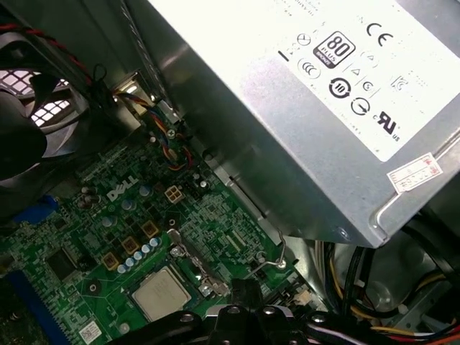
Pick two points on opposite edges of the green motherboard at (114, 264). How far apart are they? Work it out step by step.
Real size: about 15.9 cm
Endpoints: (51, 313), (222, 183)
Apparent size = sqrt((222 - 51)^2 + (313 - 183)^2) = 215 px
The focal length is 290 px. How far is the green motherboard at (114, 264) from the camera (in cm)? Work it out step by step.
Depth = focal length * real size / apparent size = 290 * 15.9 / 215 = 21.4 cm
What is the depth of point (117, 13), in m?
0.142
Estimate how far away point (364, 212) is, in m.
0.080
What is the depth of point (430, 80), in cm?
8.7
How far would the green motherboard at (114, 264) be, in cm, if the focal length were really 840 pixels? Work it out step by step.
Depth = focal length * real size / apparent size = 840 * 15.9 / 215 = 62.1 cm
